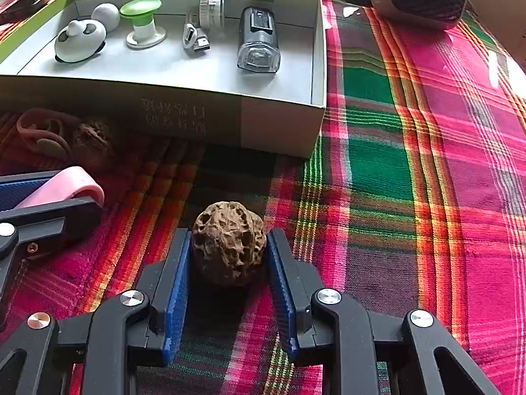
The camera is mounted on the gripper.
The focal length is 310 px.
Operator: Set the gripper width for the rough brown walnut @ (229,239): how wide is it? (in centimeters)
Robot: About 2.7 cm.
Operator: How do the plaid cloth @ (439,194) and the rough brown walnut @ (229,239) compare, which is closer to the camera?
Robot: The rough brown walnut.
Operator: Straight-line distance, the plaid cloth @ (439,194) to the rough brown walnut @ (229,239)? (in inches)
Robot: About 4.8 in.
